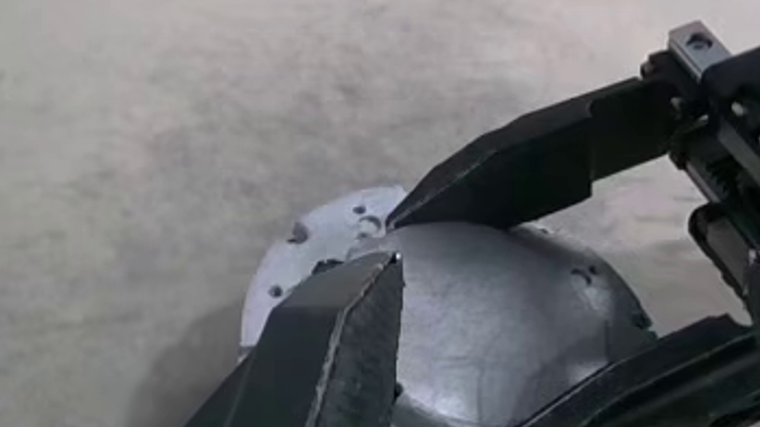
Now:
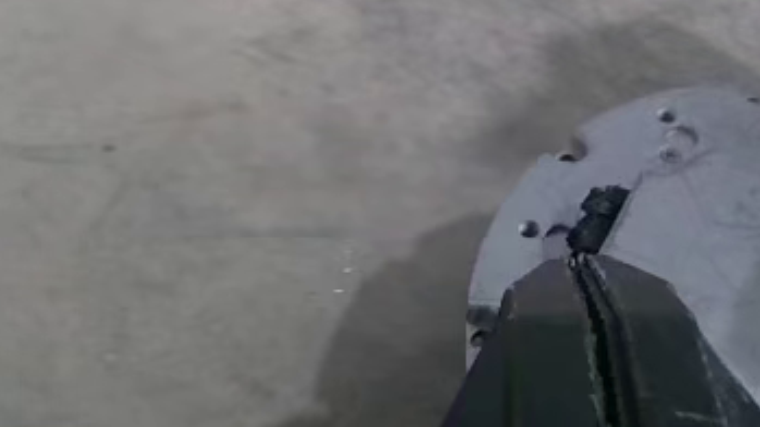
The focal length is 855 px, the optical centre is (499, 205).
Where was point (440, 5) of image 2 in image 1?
[221, 140]
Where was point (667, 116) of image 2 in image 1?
[359, 209]
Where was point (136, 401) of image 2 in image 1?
out of view
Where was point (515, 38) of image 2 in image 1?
[280, 159]
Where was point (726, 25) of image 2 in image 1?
[457, 128]
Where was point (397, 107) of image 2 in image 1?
[182, 222]
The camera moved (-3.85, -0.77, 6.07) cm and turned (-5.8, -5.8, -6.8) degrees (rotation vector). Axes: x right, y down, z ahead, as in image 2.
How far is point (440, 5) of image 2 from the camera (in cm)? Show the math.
In image 1: (221, 140)
Lens distortion: small
Without the rotation = (221, 140) rotated by (5.8, 5.8, 6.8) degrees = (325, 28)
Parallax in x = 325 - 440 = -115 px
Pixels from centre = 325 - 499 = -174 px
Depth = (focal length * move right - pixels from centre * move ahead) / parallax = (855 * (-3.85) - (-174) * 6.07) / (-115) = (-3291.75 - (-1056.18)) / (-115) = -2235.57 / (-115) = 19.4 cm
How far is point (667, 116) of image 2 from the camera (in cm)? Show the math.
In image 1: (359, 209)
Lens distortion: small
Without the rotation = (359, 209) rotated by (5.8, 5.8, 6.8) degrees = (452, 111)
Parallax in x = 452 - 667 = -215 px
Pixels from centre = 452 - 499 = -47 px
Depth = (focal length * move right - pixels from centre * move ahead) / parallax = (855 * (-3.85) - (-47) * 6.07) / (-215) = (-3291.75 - (-285.29)) / (-215) = -3006.46 / (-215) = 14.0 cm
